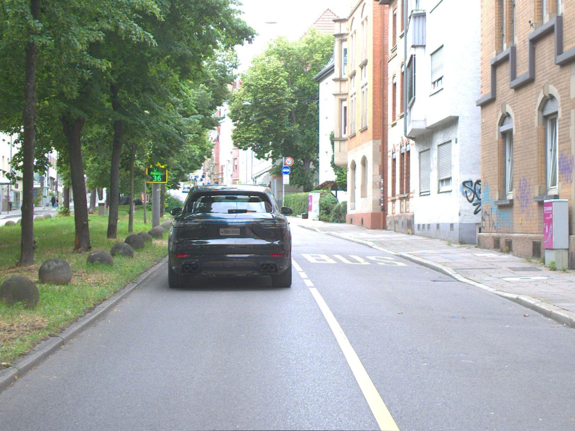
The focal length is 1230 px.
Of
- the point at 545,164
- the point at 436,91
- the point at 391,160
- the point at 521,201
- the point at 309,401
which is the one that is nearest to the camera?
the point at 309,401

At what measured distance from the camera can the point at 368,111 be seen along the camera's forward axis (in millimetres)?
61653

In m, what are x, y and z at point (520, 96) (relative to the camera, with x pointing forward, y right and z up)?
(30.06, 5.70, 2.89)

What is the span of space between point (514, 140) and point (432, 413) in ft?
76.5

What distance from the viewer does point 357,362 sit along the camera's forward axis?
11.2 m

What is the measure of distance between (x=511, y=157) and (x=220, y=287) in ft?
44.7

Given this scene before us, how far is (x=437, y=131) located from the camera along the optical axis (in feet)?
138

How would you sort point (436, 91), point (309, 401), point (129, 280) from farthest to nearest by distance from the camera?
point (436, 91)
point (129, 280)
point (309, 401)

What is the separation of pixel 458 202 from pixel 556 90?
40.2 feet

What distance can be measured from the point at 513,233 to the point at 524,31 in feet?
16.4

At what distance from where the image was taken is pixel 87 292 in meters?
16.8

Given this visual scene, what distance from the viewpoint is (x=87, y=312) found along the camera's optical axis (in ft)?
46.3

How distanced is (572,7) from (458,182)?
13.4 m

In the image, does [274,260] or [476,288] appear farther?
[476,288]

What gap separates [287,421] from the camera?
837 cm

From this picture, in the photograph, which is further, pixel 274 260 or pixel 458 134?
pixel 458 134

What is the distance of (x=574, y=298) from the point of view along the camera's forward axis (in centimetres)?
1805

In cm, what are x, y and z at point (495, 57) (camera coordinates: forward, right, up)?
(3338, 563, 425)

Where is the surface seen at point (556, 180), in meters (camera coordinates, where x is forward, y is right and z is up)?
(27.12, 5.92, 0.77)

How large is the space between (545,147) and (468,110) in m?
9.31

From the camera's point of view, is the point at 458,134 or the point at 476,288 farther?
the point at 458,134

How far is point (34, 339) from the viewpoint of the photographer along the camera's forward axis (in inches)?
453

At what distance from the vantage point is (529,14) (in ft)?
95.7
